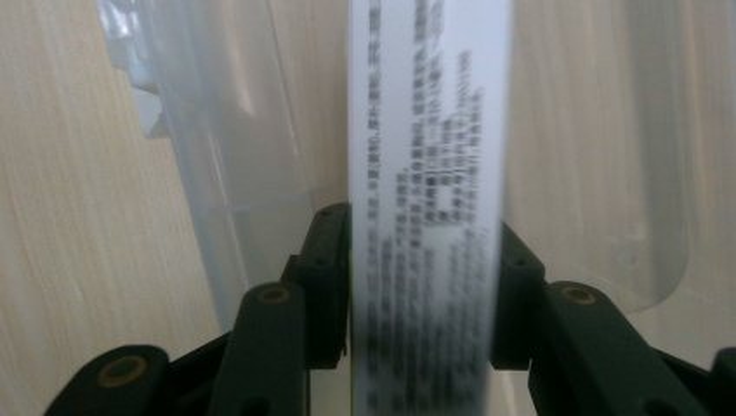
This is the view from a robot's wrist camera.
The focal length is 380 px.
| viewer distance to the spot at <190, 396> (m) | 0.06 |
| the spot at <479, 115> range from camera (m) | 0.07 |
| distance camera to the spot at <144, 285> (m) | 0.19 |
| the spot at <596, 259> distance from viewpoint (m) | 0.19 |
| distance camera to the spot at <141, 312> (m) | 0.19 |
